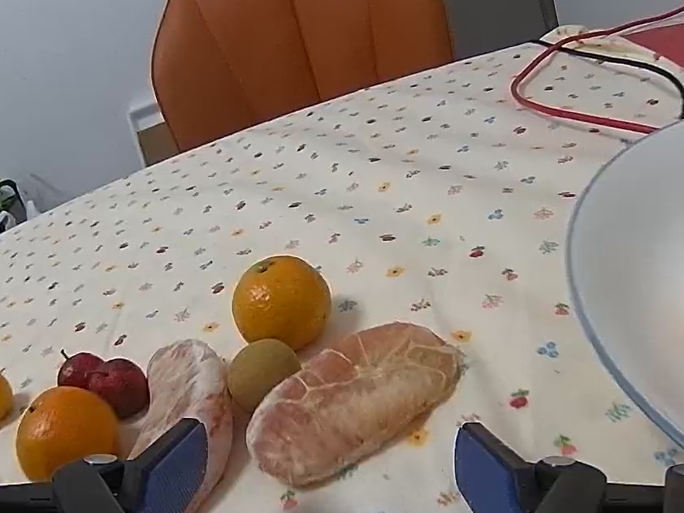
- If this photo were rotated a quarter turn clockwise, would the peeled pomelo segment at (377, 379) end up above or below the brownish-green fruit at (269, 360)?
- below
- A tray lid slides in from the camera's right side. Which is hidden last: the brownish-green fruit at (269, 360) or the peeled pomelo segment?
- the brownish-green fruit
